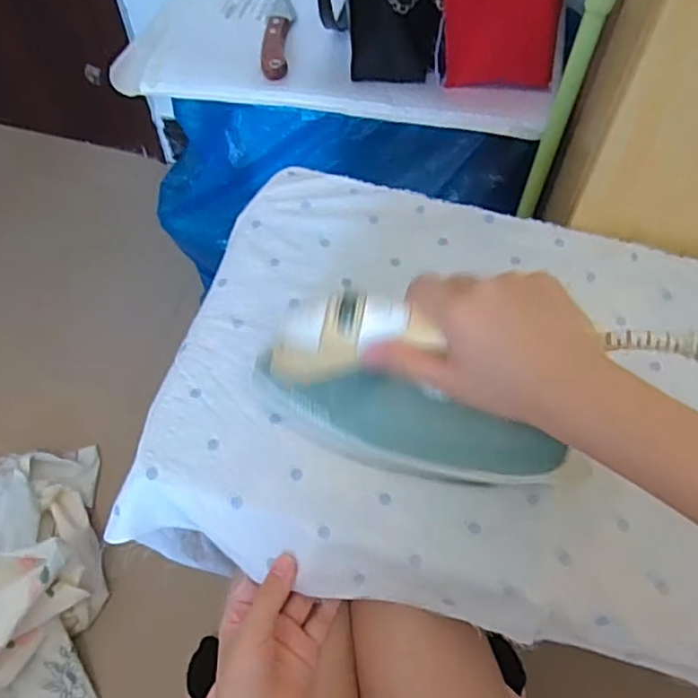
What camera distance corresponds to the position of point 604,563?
0.404 meters

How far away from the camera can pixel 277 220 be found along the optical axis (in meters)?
0.534

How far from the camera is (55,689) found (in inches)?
30.96

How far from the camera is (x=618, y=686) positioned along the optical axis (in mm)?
731

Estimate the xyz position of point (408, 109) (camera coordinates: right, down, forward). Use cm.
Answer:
(6.5, -26.3, 68.7)

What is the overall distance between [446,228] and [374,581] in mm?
293

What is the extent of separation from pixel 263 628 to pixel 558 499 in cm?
21.4

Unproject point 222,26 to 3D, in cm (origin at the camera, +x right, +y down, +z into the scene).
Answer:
(-15.5, -39.6, 76.9)

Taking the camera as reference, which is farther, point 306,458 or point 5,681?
point 5,681

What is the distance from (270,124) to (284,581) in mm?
535

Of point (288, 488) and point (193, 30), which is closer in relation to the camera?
point (288, 488)

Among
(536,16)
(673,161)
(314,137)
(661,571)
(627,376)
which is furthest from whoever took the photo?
(314,137)

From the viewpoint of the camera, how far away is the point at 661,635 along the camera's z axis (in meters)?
0.385

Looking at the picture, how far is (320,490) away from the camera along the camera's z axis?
42.0 centimetres

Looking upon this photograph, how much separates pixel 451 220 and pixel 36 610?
0.695 meters

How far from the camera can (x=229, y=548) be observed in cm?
42.9

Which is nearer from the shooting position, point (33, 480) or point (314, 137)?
point (314, 137)

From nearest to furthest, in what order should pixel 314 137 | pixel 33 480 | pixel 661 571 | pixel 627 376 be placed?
pixel 627 376
pixel 661 571
pixel 314 137
pixel 33 480

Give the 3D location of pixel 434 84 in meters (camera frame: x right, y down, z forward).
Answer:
(0.096, -0.295, 0.700)

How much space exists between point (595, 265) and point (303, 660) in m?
0.381

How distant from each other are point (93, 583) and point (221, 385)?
1.832 feet

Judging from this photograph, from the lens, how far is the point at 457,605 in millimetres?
422

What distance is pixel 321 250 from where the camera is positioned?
1.709ft
